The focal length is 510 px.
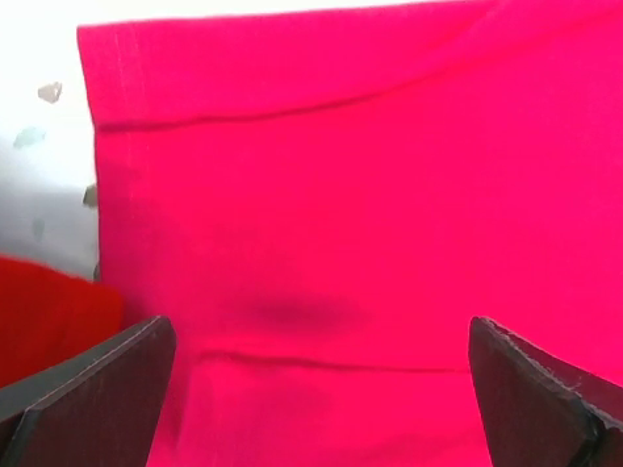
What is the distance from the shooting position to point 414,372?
0.727 feet

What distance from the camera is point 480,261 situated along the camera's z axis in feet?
0.71

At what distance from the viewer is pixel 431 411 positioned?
220 millimetres

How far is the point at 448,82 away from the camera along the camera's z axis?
0.700 ft

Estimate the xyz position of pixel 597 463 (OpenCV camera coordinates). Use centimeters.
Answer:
(4.2, 3.4, 7.1)

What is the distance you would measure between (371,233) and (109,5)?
5.47 inches

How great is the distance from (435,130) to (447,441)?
0.14 metres

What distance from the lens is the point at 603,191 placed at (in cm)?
21.6

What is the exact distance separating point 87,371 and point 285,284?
4.80 inches

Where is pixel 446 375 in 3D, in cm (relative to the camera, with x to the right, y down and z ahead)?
(6.0, 6.3, 22.1)

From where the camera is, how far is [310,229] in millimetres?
218

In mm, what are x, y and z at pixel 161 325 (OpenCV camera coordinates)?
(-41, 25, 141)

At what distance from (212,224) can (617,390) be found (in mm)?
165

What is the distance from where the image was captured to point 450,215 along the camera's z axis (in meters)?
0.22

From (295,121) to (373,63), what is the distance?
4.0 cm

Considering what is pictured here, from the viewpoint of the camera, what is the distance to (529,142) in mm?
215

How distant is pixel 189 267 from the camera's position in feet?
0.72

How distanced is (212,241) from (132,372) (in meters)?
0.10
